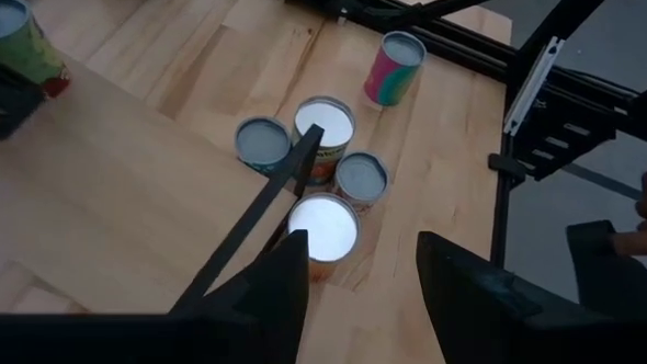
The surface at 147,112 appears at a camera distance of 0.414 m.
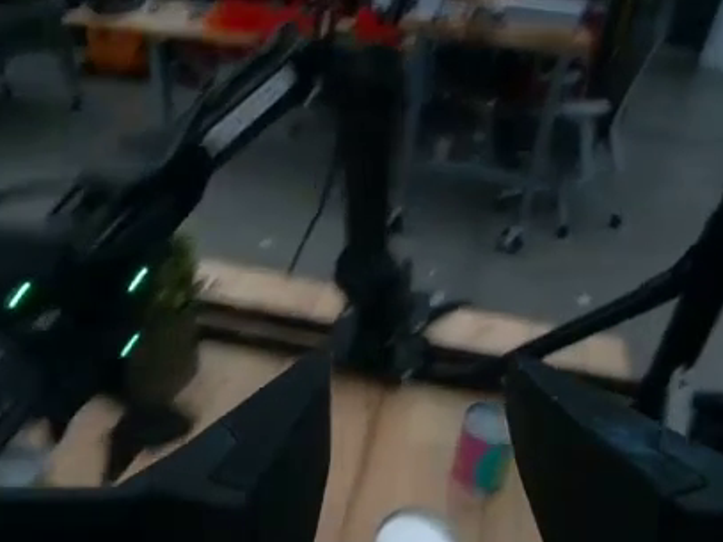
The surface at 246,123 appears at a camera distance of 0.463 m.
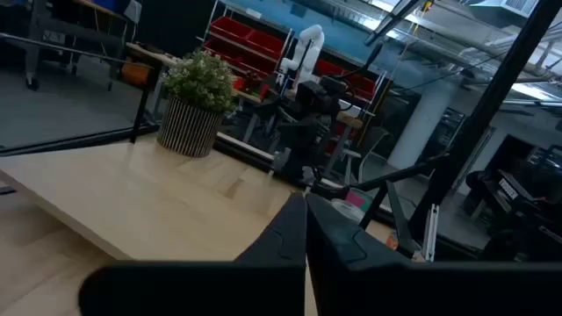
The surface at 356,235 appears at a camera distance of 0.071 m.
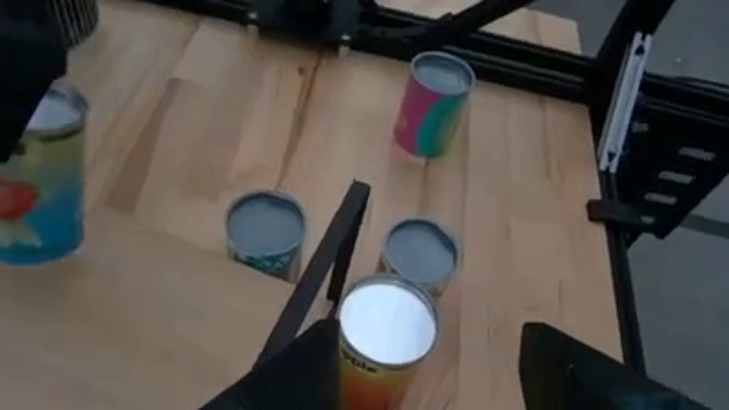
The surface at 307,138 appears at a camera distance of 0.614 m.
